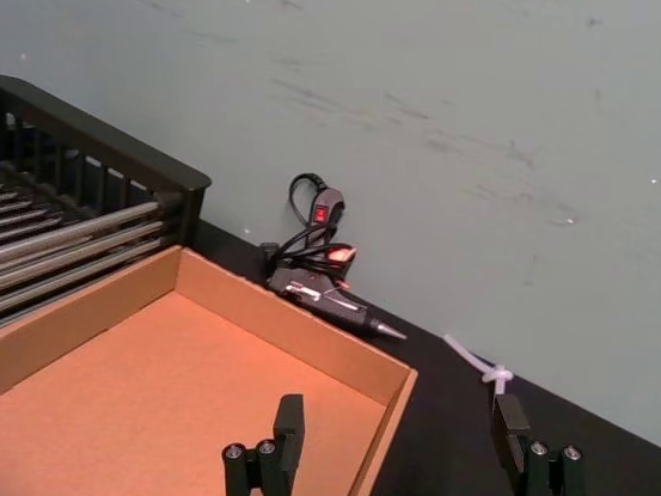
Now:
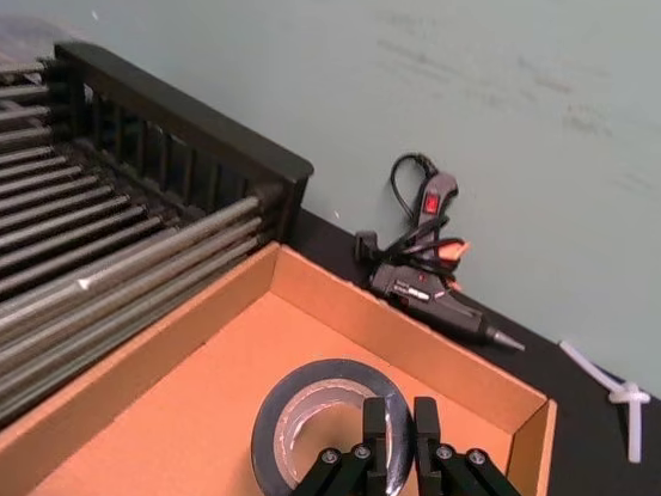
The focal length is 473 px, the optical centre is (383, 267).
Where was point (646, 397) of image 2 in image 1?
[509, 375]
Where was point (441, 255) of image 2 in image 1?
[331, 257]
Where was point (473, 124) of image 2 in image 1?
[354, 147]
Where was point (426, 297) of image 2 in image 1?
[317, 294]
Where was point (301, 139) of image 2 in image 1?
[212, 164]
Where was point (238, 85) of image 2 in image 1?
[155, 117]
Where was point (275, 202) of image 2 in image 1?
[174, 208]
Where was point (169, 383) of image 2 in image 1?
[69, 360]
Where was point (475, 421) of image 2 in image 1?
[354, 394]
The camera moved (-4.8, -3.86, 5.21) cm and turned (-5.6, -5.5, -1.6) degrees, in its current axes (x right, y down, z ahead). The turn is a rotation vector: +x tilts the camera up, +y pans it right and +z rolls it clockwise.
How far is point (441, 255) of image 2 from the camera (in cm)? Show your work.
In image 1: (331, 257)
Lens distortion: small
Without the rotation = (331, 257) rotated by (5.6, 5.5, 1.6) degrees = (377, 210)
Parallax in x = 377 - 441 = -64 px
Pixels from centre = 377 - 383 = -6 px
Depth = (focal length * move right - pixels from centre * move ahead) / parallax = (473 * (-4.8) - (-6) * 5.21) / (-64) = (-2270.4 - (-31.26)) / (-64) = -2239.14 / (-64) = 35.0 cm
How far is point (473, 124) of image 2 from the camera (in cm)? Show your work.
In image 1: (354, 147)
Lens distortion: small
Without the rotation = (354, 147) rotated by (5.6, 5.5, 1.6) degrees = (403, 96)
Parallax in x = 403 - 473 = -70 px
Pixels from centre = 403 - 383 = 20 px
Depth = (focal length * move right - pixels from centre * move ahead) / parallax = (473 * (-4.8) - 20 * 5.21) / (-70) = (-2270.4 - 104.2) / (-70) = -2374.6 / (-70) = 33.9 cm
